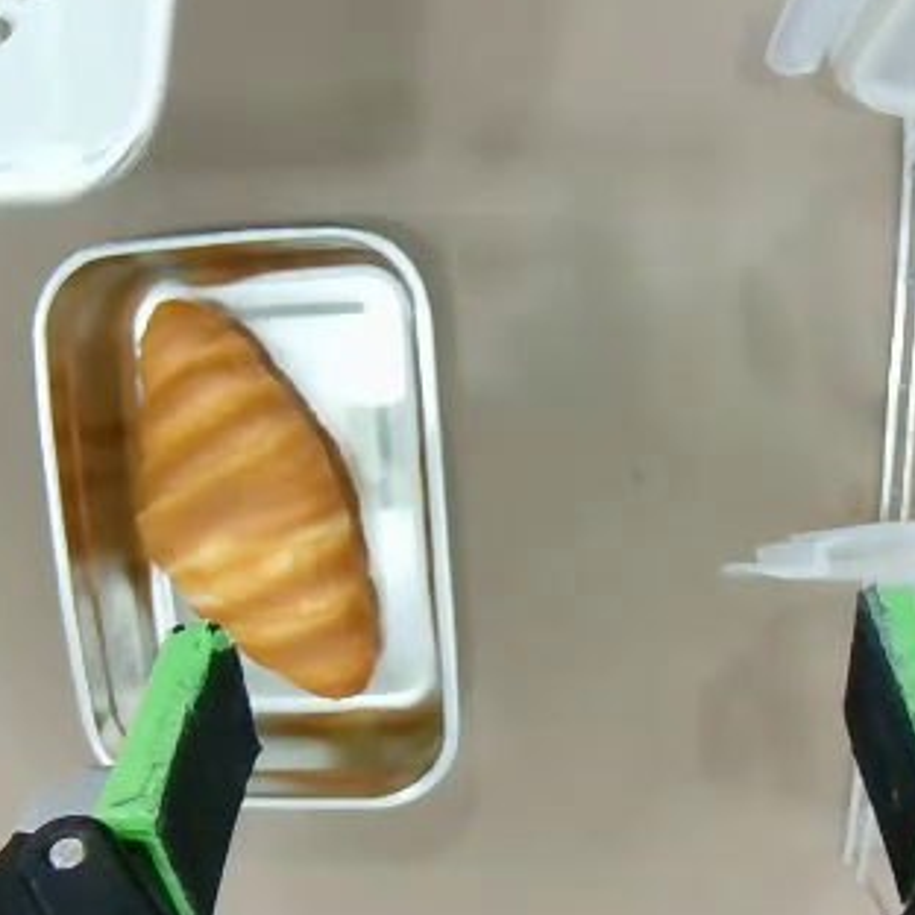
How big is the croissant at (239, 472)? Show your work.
Real span: about 12.4 cm
Edges: (208, 307), (277, 670)
Span in the image = sqrt((277 - 208)^2 + (670 - 307)^2) = 369 px
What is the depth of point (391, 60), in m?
0.354
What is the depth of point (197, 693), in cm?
11.7
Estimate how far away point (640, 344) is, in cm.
36.3
